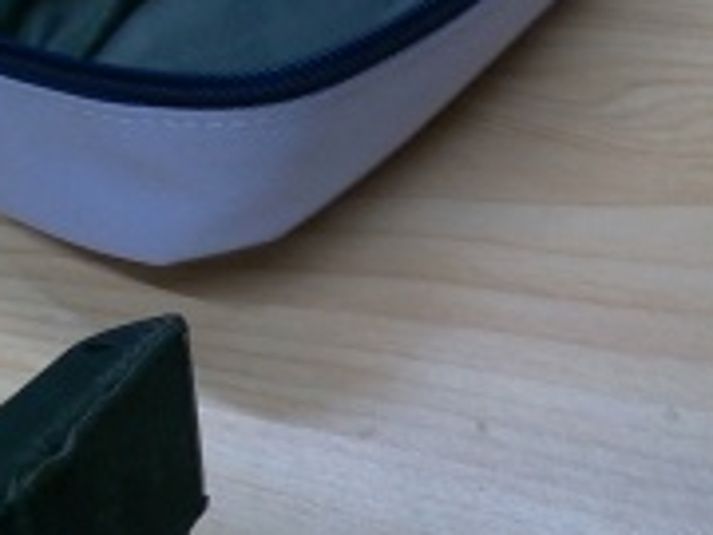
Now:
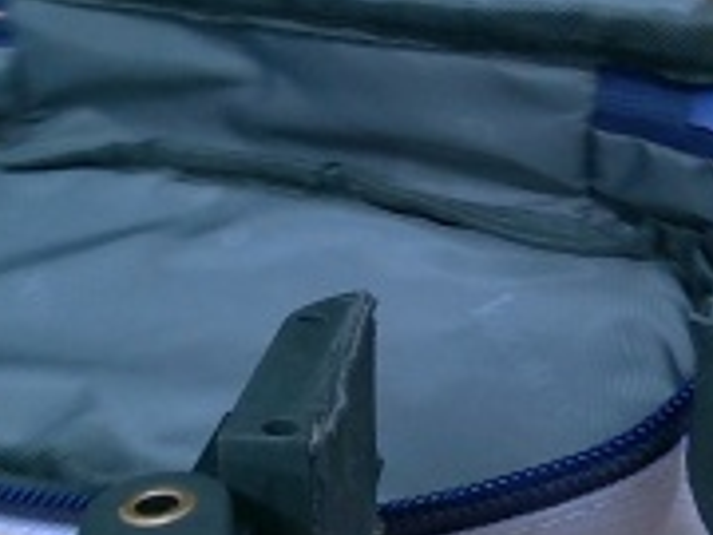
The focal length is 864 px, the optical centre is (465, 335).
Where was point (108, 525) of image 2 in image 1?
on the gripper
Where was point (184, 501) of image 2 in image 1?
on the gripper
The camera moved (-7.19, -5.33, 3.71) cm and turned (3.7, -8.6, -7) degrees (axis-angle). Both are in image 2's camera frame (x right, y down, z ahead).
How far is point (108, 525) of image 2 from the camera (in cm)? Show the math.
Match in image 1: it moves with the camera, so can't triangulate
Depth ≈ 6.8 cm
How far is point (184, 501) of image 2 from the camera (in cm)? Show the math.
Match in image 1: it moves with the camera, so can't triangulate
Depth ≈ 7.1 cm
